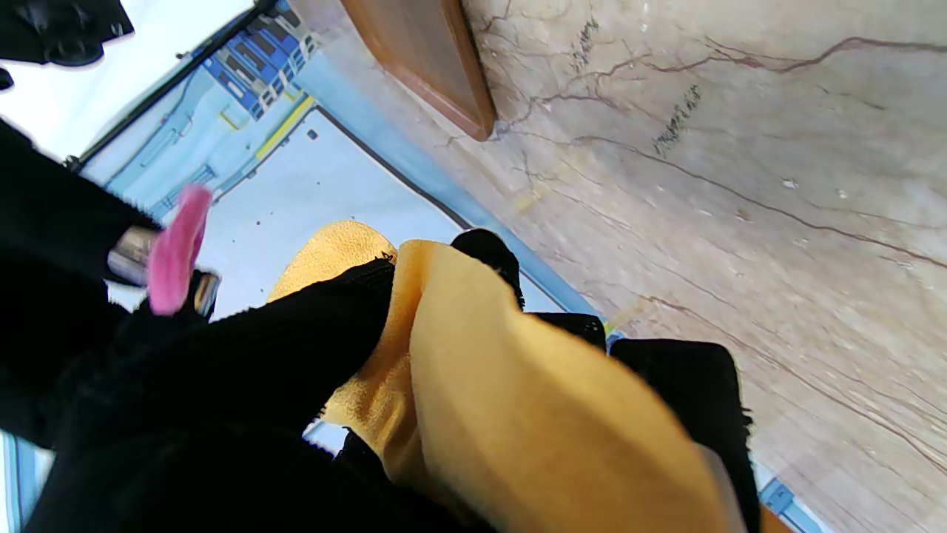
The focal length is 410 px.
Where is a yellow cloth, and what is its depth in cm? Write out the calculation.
Pixel: (507, 423)
Opposite edges: (378, 344), (720, 503)
Span in the image = √((720 − 378)² + (503 − 344)²) = 377 px
Actual span ≈ 6.4 cm
Distance from the camera = focal length × actual span ÷ span in the image = 410 × 6.4 ÷ 377 = 7.0 cm
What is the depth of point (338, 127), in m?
0.808
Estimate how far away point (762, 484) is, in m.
0.378
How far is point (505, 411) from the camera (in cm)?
7.0
